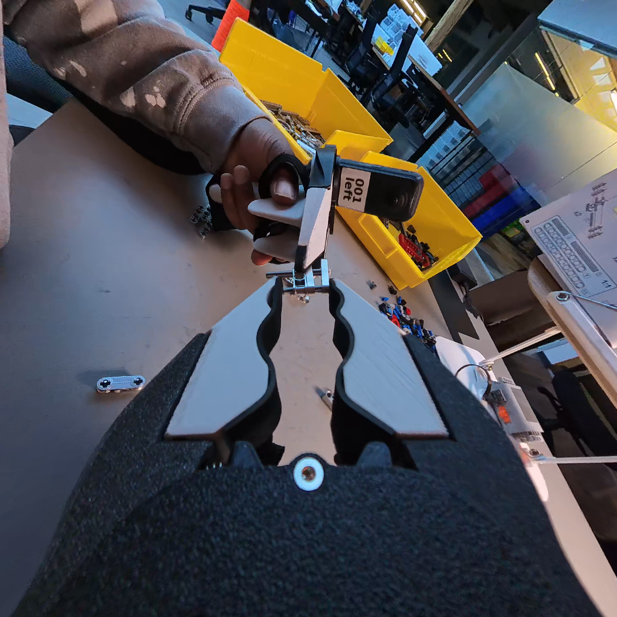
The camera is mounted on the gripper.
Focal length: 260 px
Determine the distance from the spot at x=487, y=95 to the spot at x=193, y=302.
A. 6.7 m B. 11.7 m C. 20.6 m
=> A
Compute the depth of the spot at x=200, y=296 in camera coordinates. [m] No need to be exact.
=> 0.2 m.
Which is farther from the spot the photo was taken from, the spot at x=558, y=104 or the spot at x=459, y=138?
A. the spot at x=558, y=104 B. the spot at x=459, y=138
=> B
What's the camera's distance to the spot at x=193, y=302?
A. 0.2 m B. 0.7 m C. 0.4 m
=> A
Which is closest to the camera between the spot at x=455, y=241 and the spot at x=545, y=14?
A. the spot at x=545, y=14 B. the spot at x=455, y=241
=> B
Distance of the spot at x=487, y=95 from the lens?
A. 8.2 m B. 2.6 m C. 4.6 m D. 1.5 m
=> C
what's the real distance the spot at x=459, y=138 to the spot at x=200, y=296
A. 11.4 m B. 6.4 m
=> B
